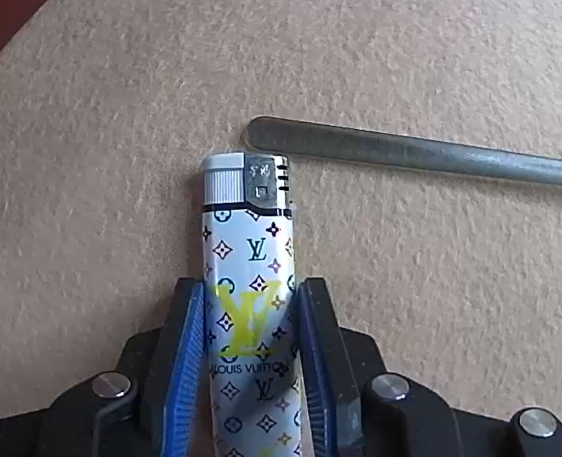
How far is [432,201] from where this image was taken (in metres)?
0.136

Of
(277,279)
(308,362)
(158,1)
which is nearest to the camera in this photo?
(308,362)

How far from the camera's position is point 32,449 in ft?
0.224

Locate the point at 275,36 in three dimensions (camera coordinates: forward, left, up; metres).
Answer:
(0.139, 0.001, 0.058)

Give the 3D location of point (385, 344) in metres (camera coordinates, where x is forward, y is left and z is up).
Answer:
(0.130, -0.029, -0.032)

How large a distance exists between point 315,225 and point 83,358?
7.4 centimetres

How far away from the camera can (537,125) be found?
0.463 feet

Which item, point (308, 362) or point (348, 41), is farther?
point (348, 41)

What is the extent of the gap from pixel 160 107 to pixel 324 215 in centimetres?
5.6

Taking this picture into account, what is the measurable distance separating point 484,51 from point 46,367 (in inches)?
6.54

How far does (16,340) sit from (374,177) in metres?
0.113

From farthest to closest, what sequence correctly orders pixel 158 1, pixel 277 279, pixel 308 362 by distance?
pixel 158 1 → pixel 277 279 → pixel 308 362

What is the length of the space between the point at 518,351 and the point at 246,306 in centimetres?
8.3

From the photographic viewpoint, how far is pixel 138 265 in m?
0.129

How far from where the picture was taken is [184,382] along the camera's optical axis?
0.089 m

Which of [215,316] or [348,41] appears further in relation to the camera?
[348,41]

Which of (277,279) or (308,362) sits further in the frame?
(277,279)

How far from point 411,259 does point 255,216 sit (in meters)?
0.047

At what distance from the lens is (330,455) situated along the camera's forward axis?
0.072 metres

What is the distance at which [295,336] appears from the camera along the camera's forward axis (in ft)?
0.386

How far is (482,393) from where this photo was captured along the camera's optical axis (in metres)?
0.130

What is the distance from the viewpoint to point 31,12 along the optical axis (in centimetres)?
13.3

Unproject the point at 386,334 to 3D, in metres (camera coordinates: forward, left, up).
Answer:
(0.131, -0.029, -0.030)
